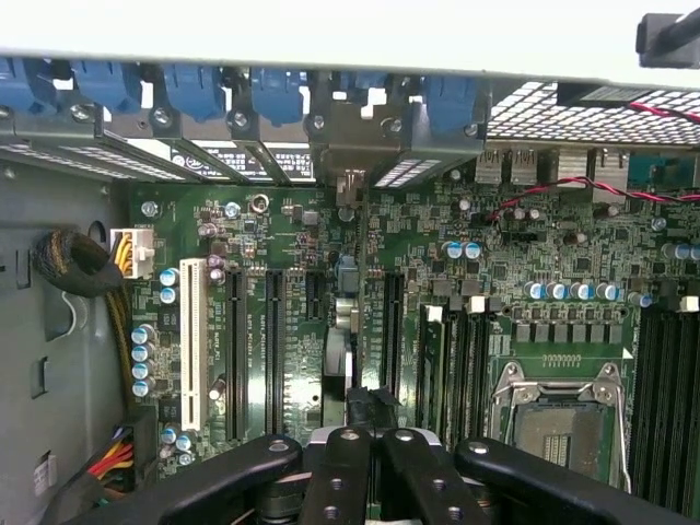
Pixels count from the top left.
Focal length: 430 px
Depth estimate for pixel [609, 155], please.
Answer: 199 millimetres.
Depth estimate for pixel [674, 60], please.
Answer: 76 millimetres.
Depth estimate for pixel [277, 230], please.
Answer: 223 millimetres.
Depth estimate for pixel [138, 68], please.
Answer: 103 millimetres.
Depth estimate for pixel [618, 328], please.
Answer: 230 millimetres.
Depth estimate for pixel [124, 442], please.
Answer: 202 millimetres.
